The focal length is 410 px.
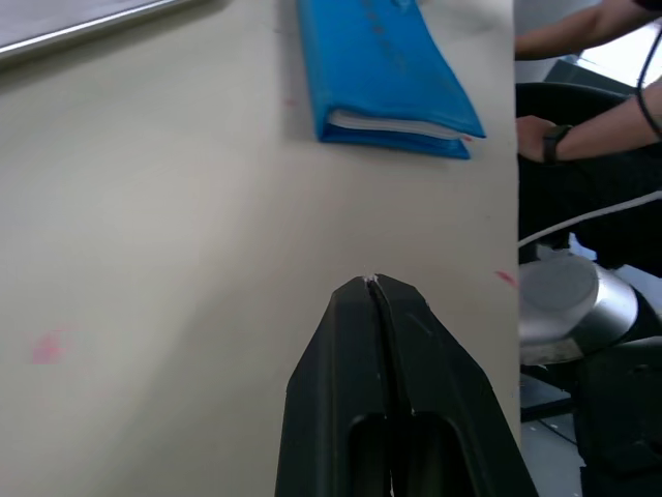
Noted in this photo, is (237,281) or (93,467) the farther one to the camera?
(237,281)

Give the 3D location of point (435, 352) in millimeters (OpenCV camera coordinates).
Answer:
(17, 17, 66)

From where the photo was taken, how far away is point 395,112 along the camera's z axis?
0.182 metres

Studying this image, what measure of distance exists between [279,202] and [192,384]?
75 mm

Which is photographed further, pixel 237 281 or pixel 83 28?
pixel 83 28

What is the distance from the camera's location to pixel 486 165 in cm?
21.1

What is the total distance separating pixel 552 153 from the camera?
72.5cm

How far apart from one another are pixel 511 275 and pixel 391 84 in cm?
10.6

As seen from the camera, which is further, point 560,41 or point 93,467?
point 560,41

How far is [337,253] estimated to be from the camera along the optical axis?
0.481ft

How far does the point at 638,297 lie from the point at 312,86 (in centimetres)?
33.0

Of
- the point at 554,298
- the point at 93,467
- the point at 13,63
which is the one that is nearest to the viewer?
the point at 93,467

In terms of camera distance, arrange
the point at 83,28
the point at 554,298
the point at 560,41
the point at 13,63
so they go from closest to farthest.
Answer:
the point at 13,63 < the point at 83,28 < the point at 554,298 < the point at 560,41

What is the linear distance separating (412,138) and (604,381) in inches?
9.55

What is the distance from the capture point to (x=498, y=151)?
22.2 cm

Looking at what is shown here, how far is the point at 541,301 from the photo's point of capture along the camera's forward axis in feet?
1.155

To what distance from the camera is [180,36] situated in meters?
0.213

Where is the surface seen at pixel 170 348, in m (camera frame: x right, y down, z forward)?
(-0.045, 0.028, 0.112)

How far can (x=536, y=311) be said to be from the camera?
1.155 ft

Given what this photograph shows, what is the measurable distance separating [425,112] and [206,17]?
14.4 cm

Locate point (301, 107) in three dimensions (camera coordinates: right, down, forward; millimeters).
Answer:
(-15, -69, 200)

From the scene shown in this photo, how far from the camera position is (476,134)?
195 mm

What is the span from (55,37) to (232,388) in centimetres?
18.6
